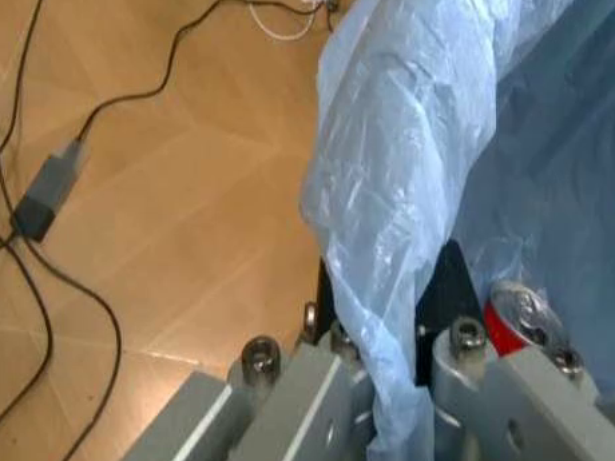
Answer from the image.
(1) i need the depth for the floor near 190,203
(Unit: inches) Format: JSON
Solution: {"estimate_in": 37.7}
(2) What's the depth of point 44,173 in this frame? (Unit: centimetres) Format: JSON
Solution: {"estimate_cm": 89.4}
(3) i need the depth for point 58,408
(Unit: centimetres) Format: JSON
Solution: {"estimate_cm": 79.0}
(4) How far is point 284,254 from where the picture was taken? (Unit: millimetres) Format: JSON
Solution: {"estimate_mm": 955}
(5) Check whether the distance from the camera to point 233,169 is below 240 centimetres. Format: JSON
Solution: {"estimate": true}
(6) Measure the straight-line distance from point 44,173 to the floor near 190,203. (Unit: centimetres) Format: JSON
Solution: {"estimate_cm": 27.2}
